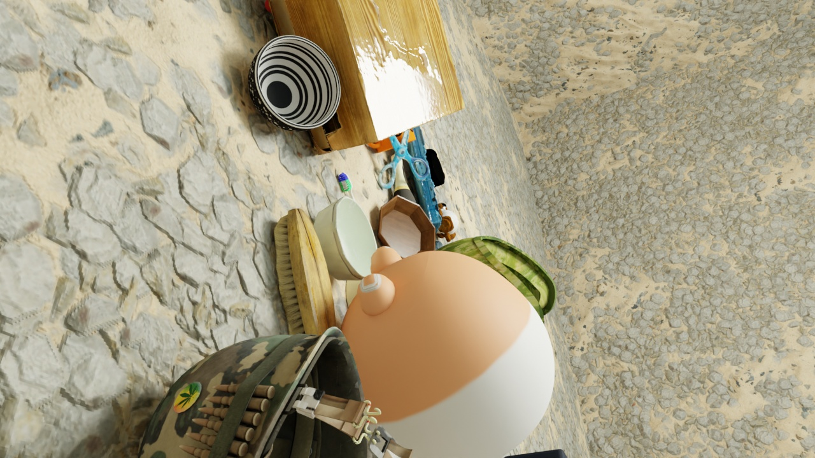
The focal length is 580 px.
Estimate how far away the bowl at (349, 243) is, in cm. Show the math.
Opposite edges: (334, 202), (361, 279)
Real size parallel to the image plane: about 11.1 cm
Size in the image = sqrt((361 - 334)^2 + (279 - 202)^2) = 82 px
Distance from the camera = focal length * real size / size in the image = 580 * 11.1 / 82 = 78.5 cm
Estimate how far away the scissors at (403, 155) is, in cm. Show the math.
Opposite edges: (391, 136), (391, 188)
Real size parallel to the image plane: about 9.8 cm
Size in the image = 188 - 136 = 52 px
Distance from the camera = focal length * real size / size in the image = 580 * 9.8 / 52 = 109.3 cm
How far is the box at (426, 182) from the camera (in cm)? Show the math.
Opposite edges: (412, 129), (435, 228)
Real size parallel to the image plane: about 21.5 cm
Size in the image = sqrt((435 - 412)^2 + (228 - 129)^2) = 102 px
Distance from the camera = focal length * real size / size in the image = 580 * 21.5 / 102 = 122.3 cm
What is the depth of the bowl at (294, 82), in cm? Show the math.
Opposite edges: (294, 35), (294, 130)
Real size parallel to the image plane: about 12.5 cm
Size in the image = 130 - 35 = 95 px
Distance from the camera = focal length * real size / size in the image = 580 * 12.5 / 95 = 76.3 cm
